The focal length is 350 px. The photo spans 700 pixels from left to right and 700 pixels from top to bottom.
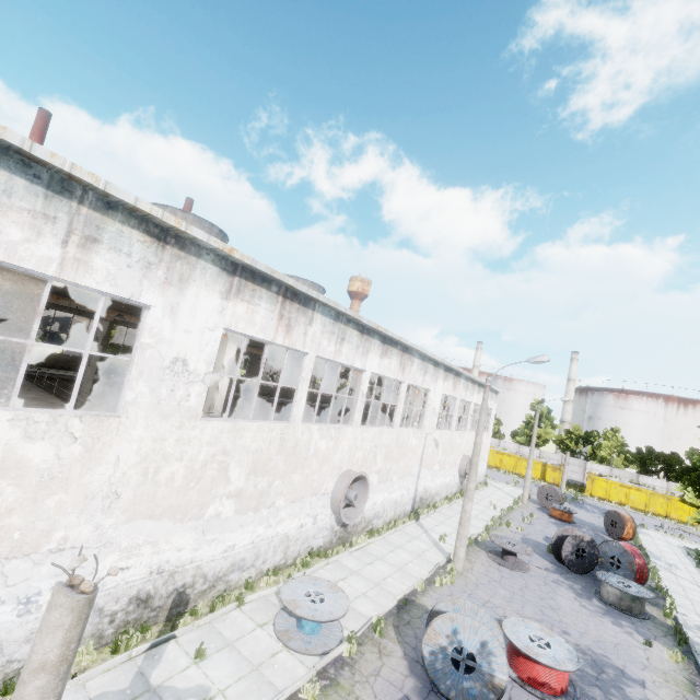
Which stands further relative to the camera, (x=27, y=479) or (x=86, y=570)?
(x=86, y=570)

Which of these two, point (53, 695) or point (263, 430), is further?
point (263, 430)

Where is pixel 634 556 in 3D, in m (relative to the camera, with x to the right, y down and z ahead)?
(14.39, 10.41, 17.67)

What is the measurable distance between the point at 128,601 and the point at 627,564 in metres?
22.0

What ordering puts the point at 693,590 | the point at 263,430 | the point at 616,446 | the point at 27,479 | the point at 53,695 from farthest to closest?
the point at 616,446 > the point at 693,590 > the point at 263,430 > the point at 27,479 > the point at 53,695

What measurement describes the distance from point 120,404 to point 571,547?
21.9 meters

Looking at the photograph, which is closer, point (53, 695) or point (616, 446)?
point (53, 695)

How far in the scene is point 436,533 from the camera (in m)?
20.0

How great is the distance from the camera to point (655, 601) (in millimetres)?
17141

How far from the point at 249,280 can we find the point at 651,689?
17.5 m

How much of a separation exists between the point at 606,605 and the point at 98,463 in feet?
68.0

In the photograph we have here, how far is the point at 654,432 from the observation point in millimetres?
70375

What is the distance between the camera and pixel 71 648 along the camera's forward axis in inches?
134

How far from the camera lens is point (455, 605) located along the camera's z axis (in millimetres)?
9750

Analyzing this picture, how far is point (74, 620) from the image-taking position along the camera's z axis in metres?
3.38

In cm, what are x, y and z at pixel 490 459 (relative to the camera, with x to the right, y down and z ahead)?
(2009, 1571, 5003)

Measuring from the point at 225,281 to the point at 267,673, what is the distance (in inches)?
389

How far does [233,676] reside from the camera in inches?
321

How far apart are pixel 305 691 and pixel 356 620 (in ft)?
10.9

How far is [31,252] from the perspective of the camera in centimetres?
643

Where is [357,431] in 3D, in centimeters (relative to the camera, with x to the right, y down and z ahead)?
(33, 373, 1603)

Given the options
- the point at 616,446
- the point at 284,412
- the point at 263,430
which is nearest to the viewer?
the point at 263,430

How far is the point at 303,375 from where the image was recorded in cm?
1281
